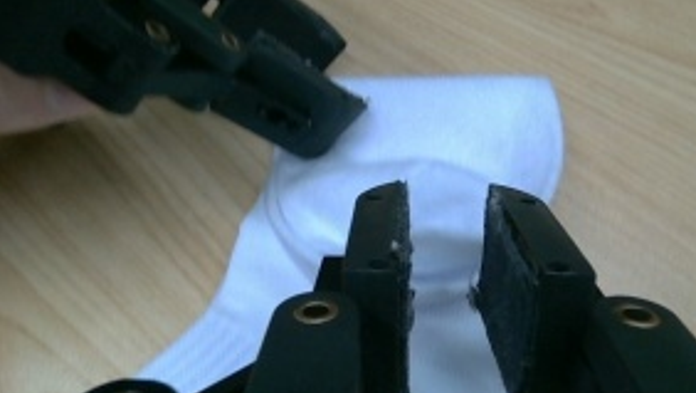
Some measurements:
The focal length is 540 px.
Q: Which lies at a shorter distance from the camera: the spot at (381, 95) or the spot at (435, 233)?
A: spot at (435, 233)
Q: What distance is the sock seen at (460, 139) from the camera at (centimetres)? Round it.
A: 16
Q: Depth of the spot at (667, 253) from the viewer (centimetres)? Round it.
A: 14
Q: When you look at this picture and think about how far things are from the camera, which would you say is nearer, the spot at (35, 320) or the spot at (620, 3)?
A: spot at (35, 320)
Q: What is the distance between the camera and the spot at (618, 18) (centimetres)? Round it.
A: 20
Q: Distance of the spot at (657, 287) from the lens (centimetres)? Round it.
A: 14
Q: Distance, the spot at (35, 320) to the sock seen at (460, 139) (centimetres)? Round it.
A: 13
